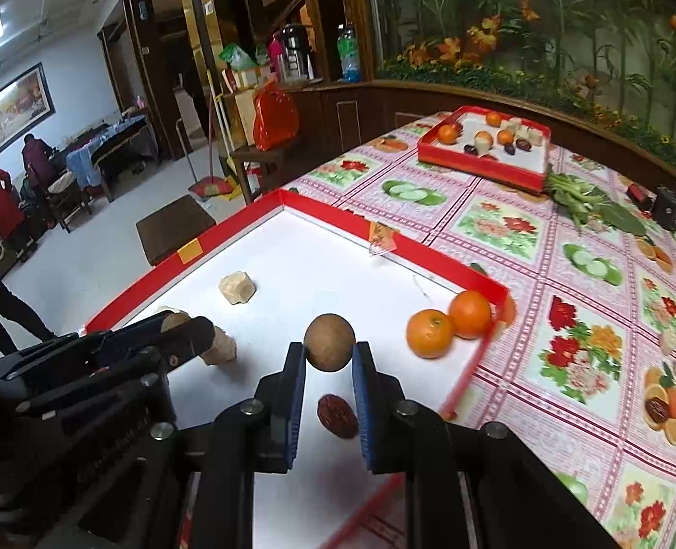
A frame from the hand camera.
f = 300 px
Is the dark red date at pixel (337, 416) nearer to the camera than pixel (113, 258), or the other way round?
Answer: The dark red date at pixel (337, 416).
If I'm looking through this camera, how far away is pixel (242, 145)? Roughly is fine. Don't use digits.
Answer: One hundred thirty-six centimetres.
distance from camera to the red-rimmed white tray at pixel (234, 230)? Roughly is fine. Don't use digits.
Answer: Twenty-eight centimetres.
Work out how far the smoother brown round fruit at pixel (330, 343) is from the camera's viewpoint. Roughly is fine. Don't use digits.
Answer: Twelve centimetres.
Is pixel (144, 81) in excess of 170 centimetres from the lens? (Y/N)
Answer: Y.
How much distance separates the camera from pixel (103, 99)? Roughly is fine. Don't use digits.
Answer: Two hundred fifty-nine centimetres.
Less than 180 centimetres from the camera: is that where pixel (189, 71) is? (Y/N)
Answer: N.
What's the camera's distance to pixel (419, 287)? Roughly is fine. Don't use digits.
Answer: Twenty-two centimetres.
